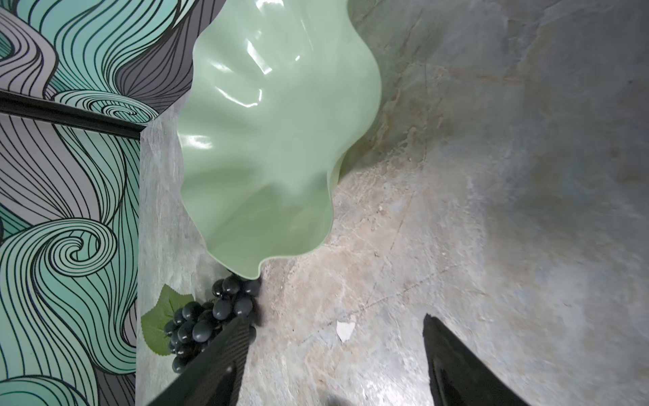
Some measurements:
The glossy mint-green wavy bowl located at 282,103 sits 22.0 centimeters from the gripper's fingertips.
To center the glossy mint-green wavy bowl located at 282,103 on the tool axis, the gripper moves 5.2 centimeters left and 6.3 centimeters up.
